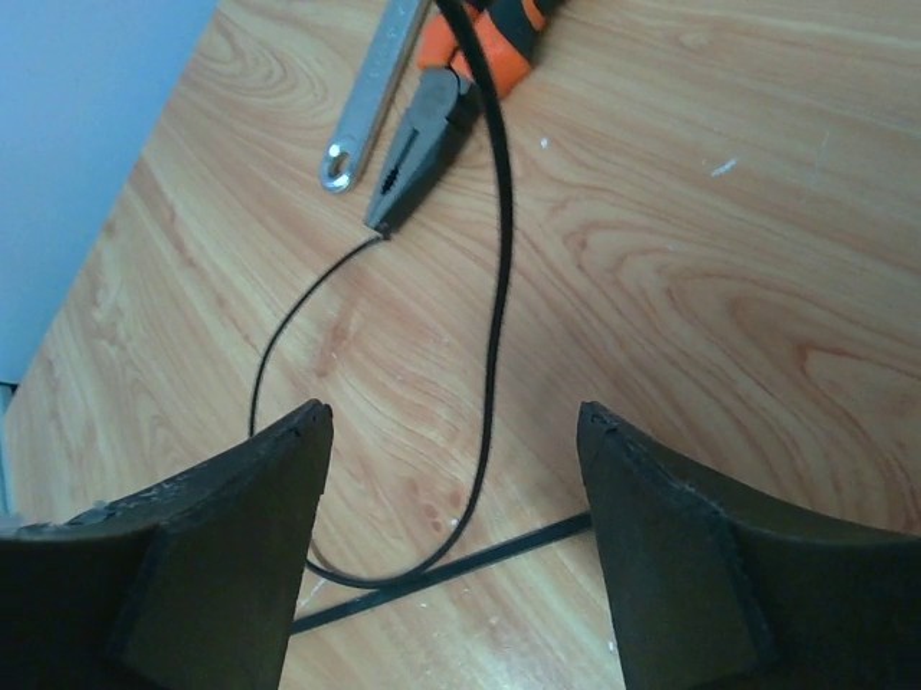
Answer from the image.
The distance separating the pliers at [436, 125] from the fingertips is 11.9 cm.
